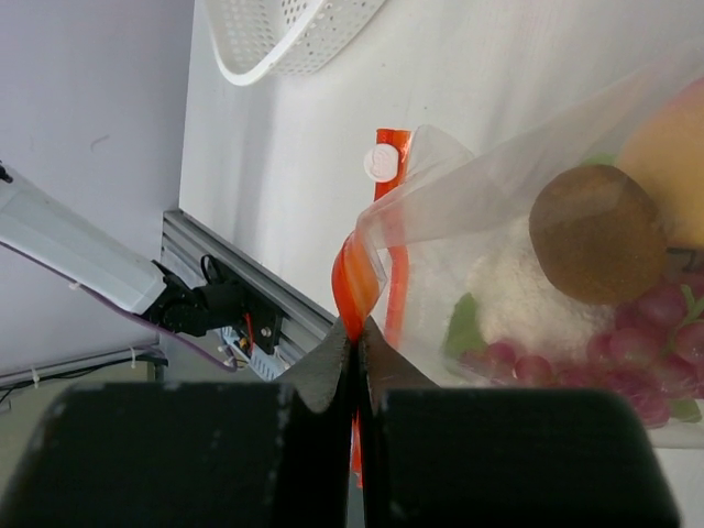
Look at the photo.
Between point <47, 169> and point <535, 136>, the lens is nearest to point <535, 136>.
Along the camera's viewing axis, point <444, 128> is 0.373 meters out.
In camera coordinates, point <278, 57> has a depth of 0.384 meters.
